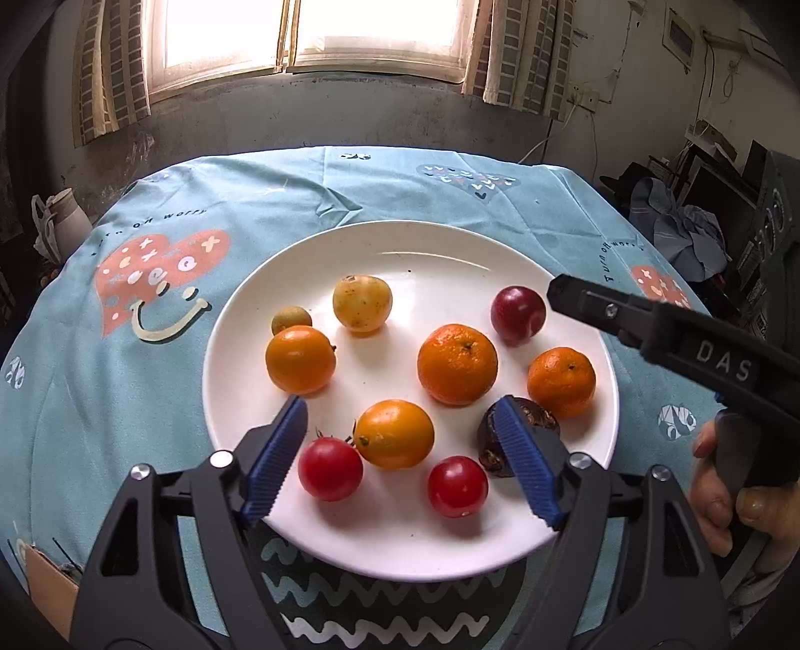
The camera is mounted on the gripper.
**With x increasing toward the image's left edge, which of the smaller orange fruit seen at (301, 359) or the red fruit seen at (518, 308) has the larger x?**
the smaller orange fruit

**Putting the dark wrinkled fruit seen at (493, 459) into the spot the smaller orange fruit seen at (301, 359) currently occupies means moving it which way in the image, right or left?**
left

